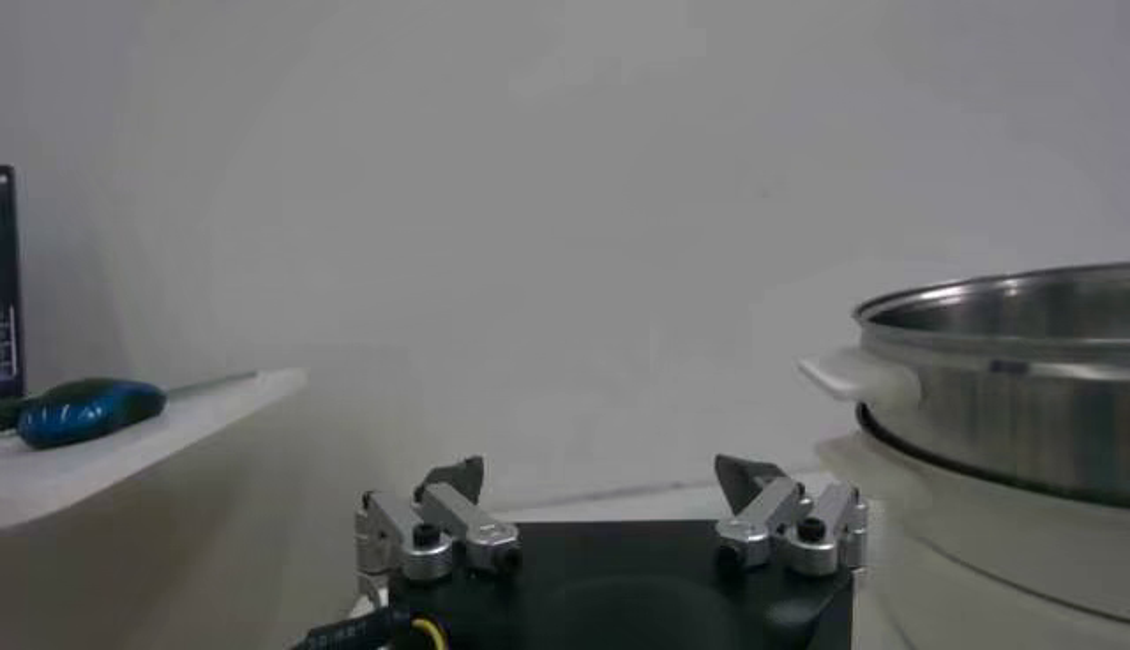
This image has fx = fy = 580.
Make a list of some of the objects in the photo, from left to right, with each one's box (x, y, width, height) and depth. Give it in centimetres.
white shelf board: [0, 369, 305, 161], 29.4 cm
blue handled screwdriver: [0, 378, 168, 71], 38.0 cm
stainless steel pot: [800, 263, 330, 244], 26.6 cm
white rice cooker: [802, 265, 328, 385], 28.5 cm

